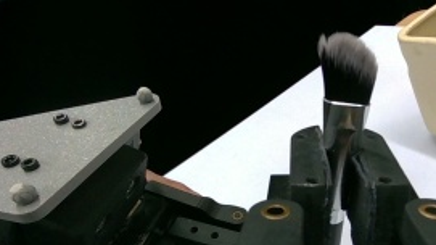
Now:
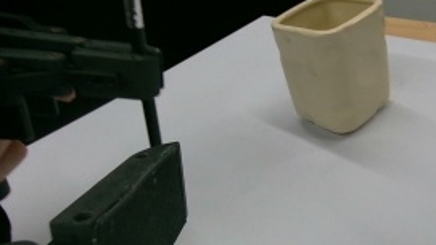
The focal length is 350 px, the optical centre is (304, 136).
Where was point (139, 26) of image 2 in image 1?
moved
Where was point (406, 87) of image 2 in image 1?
out of view
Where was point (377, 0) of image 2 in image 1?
out of view
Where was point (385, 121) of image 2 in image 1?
out of view
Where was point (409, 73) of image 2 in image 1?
out of view
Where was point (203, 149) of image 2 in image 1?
hidden
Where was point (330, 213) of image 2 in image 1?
out of view
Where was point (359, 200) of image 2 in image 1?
out of view
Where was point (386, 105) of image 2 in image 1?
out of view
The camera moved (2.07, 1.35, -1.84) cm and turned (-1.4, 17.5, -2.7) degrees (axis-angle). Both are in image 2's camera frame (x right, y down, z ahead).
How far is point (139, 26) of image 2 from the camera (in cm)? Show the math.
Match in image 1: it moved, so can't triangulate
Estimated depth ≈ 18.0 cm
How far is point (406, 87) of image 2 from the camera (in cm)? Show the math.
Match in image 1: out of view, so can't triangulate
Estimated depth ≈ 37.6 cm
